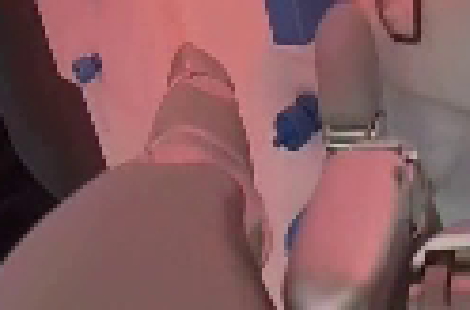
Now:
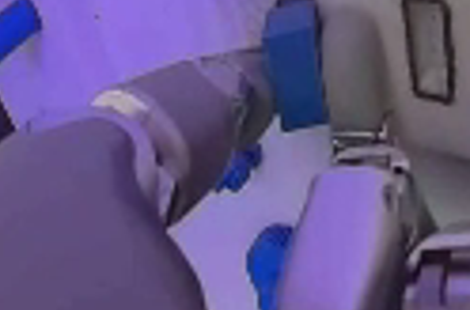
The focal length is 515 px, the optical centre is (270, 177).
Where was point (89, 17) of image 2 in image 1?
out of view
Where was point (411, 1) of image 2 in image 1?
out of view
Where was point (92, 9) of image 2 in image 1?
out of view
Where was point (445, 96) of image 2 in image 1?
out of view
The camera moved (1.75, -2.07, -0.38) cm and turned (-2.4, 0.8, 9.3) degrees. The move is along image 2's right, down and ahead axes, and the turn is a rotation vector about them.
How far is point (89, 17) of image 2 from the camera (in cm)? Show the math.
Same point in image 1: out of view, so can't triangulate
Estimated depth: about 21.1 cm
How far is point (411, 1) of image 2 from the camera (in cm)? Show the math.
Same point in image 1: out of view, so can't triangulate
Estimated depth: about 11.2 cm
